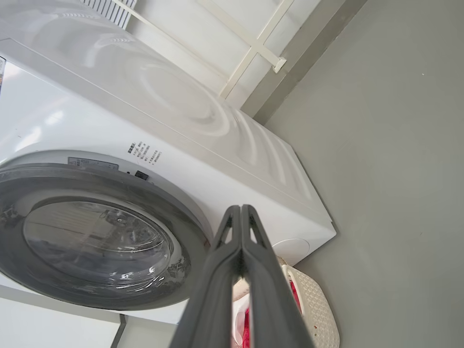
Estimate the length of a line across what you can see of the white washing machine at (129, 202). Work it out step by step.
Physical size ≈ 80.8 cm
Opposite edges: (129, 35), (129, 314)
Size in pixels = 314 - 35 = 279 px
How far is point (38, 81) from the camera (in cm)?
34.7
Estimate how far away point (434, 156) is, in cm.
51.2
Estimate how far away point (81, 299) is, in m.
0.627
